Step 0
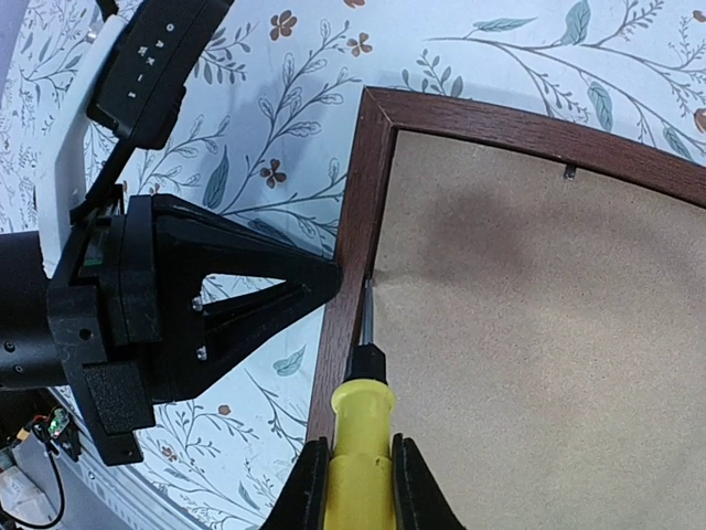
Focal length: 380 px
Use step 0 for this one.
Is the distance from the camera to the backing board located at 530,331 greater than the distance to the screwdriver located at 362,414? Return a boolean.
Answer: True
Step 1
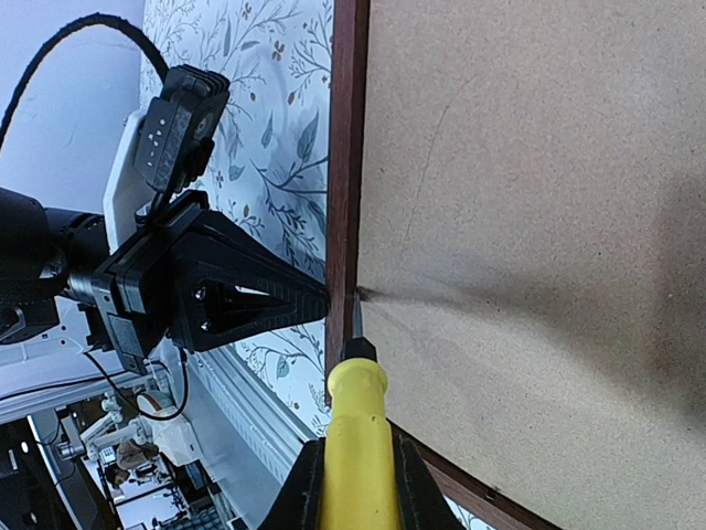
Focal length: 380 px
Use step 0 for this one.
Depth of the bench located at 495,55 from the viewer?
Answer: About 138 mm.
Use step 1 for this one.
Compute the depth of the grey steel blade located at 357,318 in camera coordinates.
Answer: About 184 mm.
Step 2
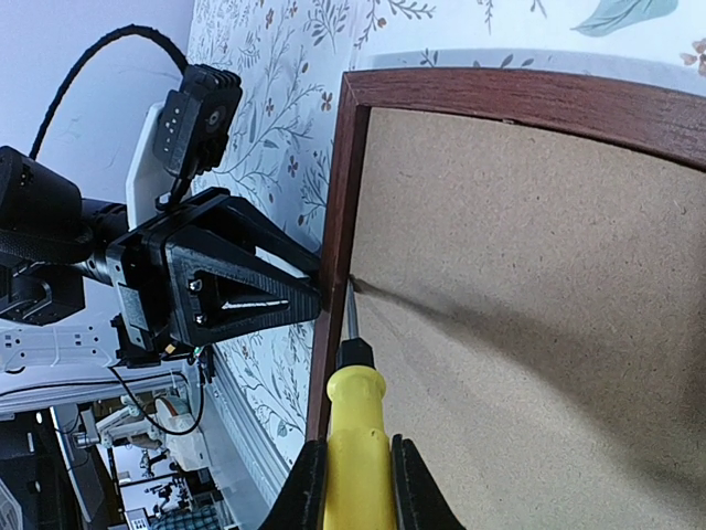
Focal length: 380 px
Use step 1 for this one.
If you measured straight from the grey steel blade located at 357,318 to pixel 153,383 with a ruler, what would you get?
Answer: About 875 mm.
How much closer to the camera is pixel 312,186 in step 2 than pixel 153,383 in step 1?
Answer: 617 mm.
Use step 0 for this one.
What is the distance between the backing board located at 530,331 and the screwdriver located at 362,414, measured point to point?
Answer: About 89 mm.
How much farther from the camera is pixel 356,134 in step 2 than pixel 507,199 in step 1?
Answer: 42 mm.
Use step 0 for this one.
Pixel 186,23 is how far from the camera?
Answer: About 80 mm.
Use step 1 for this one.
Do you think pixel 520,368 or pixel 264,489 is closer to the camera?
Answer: Pixel 520,368.
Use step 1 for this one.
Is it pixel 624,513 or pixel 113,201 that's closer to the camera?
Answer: Pixel 624,513.
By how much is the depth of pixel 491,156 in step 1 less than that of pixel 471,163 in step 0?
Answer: 28 mm.
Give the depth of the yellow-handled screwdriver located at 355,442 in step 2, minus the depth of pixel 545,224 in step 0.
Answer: -50 mm.
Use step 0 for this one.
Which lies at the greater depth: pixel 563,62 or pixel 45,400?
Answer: Pixel 45,400.
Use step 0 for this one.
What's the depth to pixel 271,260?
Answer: About 131 mm.
